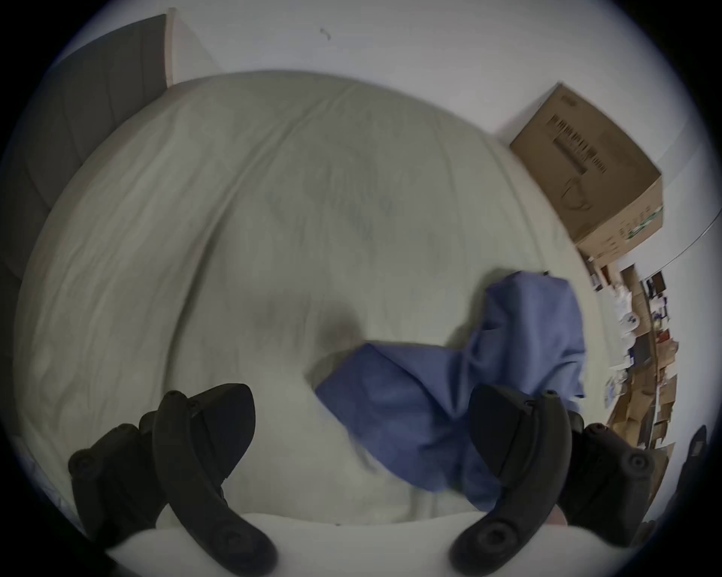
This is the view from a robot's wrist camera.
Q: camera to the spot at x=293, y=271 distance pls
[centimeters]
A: Estimated at 16.0 cm.
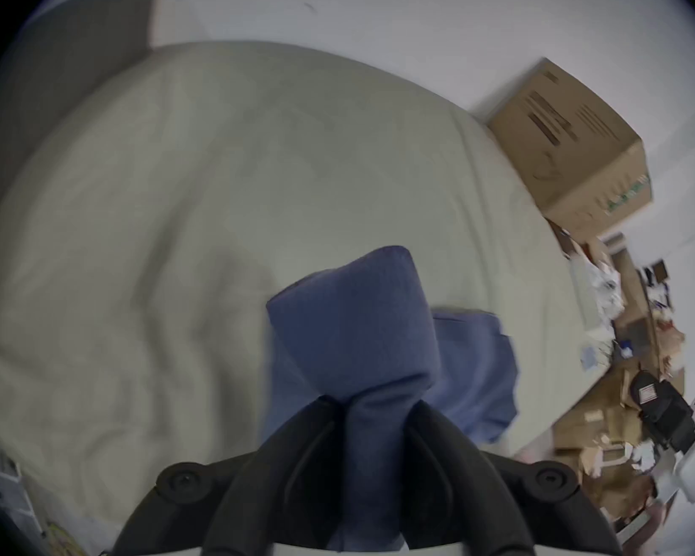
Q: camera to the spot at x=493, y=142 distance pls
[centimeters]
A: Estimated at 82.3 cm.
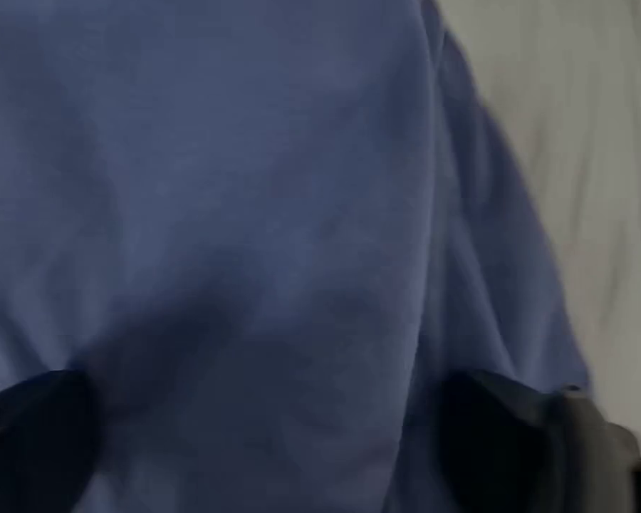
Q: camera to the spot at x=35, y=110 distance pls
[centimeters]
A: Estimated at 8.0 cm.
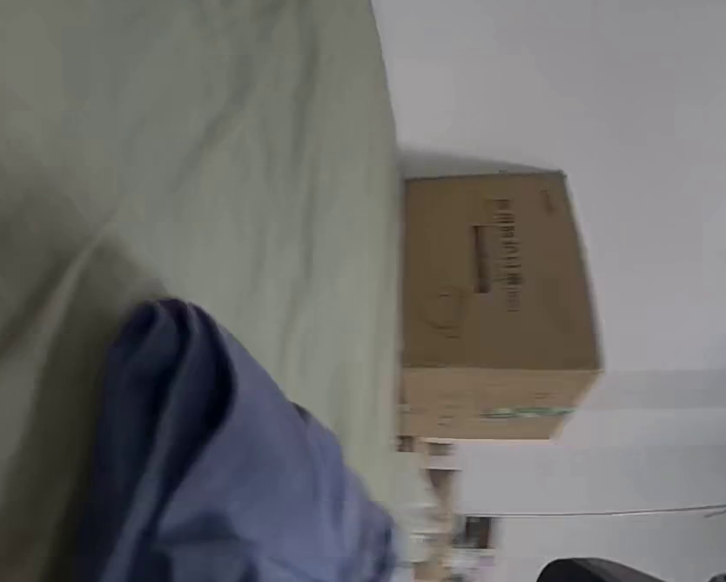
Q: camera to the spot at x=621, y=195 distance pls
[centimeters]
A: Estimated at 142.8 cm.
